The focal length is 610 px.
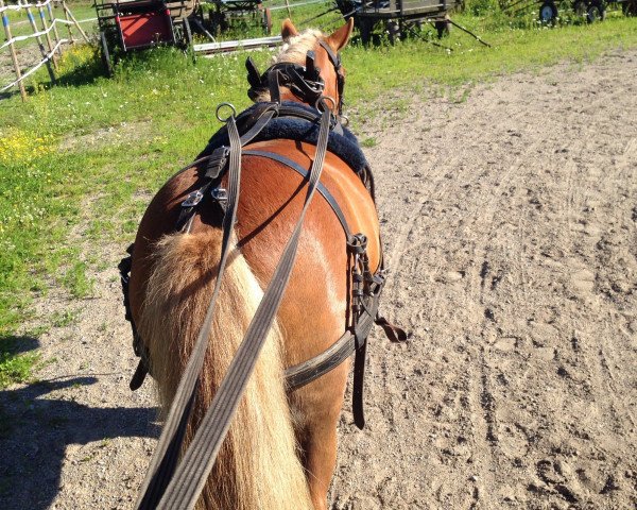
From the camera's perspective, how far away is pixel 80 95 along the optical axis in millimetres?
11531

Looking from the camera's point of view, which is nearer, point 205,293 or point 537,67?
point 205,293

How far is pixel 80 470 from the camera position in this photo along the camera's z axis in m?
3.16

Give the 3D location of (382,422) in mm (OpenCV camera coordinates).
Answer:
(345, 897, 3252)

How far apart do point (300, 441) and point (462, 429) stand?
1.42 meters

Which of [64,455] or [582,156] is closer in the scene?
[64,455]

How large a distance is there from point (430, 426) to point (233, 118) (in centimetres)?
189

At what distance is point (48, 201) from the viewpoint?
6.63 metres

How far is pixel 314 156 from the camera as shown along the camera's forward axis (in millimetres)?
2219

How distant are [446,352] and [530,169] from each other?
3.21m

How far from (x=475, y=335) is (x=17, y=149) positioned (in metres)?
7.13

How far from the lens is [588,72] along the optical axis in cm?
999

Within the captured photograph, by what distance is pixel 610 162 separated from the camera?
6074mm

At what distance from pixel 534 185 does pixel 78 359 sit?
4308 mm

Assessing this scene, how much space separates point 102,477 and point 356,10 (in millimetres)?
13600

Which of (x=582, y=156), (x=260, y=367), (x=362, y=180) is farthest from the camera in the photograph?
(x=582, y=156)

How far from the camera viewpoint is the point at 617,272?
424 cm

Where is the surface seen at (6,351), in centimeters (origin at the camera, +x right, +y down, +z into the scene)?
(-213, 66, 414)

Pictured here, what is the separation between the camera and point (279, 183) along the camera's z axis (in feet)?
6.73

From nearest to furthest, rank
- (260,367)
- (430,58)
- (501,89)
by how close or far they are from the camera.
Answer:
1. (260,367)
2. (501,89)
3. (430,58)

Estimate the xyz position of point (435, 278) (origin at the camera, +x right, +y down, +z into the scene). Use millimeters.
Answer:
(872, 178, 4504)

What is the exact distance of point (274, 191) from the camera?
6.61 ft

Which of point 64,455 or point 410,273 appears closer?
point 64,455
